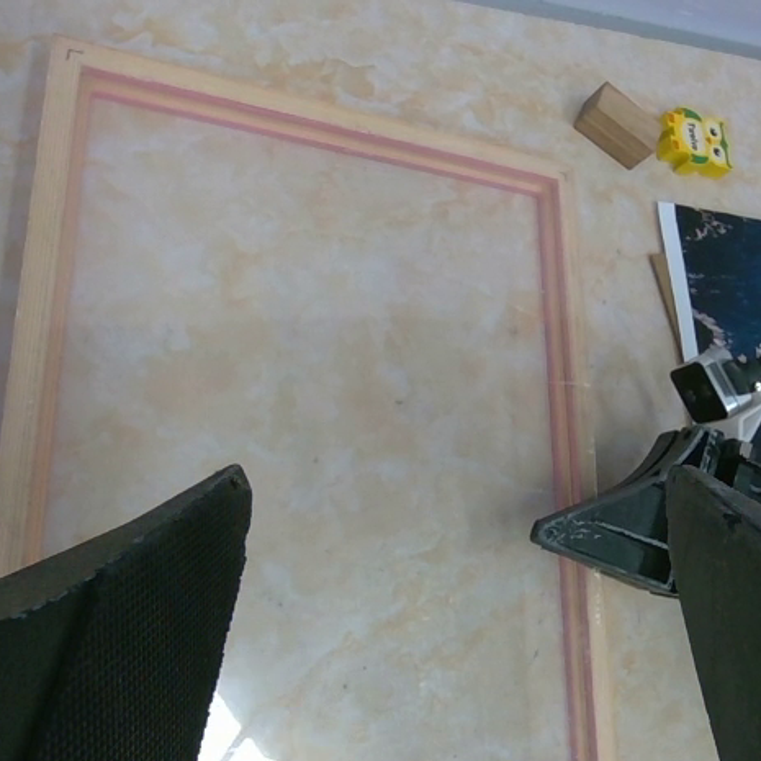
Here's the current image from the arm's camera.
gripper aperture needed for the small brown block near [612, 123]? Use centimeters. 4.1 centimeters
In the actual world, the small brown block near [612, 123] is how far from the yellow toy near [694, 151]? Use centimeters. 9.0 centimeters
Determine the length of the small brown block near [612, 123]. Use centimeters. 6.6 centimeters
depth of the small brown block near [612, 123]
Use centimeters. 54.1 centimeters
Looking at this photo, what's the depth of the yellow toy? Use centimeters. 58.5 centimeters
